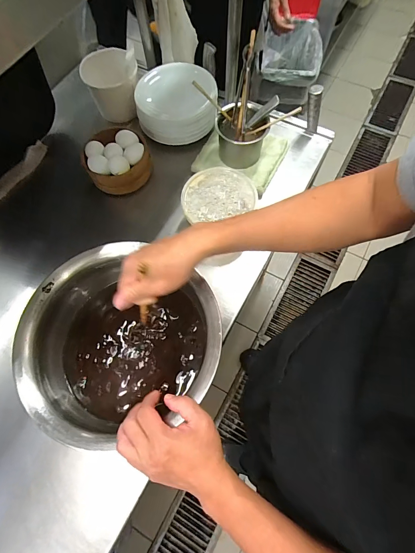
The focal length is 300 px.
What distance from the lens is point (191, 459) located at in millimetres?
351

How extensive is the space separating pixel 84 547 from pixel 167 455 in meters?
0.281

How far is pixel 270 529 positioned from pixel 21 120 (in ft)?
2.872

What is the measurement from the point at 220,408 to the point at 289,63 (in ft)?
5.745

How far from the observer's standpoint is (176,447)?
34.8 cm

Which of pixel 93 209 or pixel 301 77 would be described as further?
pixel 301 77

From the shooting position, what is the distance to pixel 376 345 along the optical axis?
257 mm

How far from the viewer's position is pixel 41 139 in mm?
727

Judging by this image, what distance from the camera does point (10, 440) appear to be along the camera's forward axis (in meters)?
0.528

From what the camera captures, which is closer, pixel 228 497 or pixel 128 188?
pixel 228 497

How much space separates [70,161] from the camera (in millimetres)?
747

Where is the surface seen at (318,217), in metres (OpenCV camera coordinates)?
(0.136, -0.073, 0.367)

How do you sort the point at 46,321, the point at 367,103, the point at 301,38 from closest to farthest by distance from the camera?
the point at 46,321
the point at 301,38
the point at 367,103

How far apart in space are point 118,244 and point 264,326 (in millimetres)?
1070

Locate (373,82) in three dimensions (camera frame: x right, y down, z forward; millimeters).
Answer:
(1109, -1297, 1989)

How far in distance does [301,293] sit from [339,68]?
5.353 feet

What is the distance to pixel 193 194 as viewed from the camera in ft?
1.929

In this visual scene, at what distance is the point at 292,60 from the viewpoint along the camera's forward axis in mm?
1545

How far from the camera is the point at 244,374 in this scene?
4.419ft

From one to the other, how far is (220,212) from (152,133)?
0.304 meters

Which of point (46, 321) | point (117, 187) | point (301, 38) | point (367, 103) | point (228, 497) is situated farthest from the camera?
point (367, 103)

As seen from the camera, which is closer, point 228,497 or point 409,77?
point 228,497

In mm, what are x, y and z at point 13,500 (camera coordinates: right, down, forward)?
(-319, 369, 489)
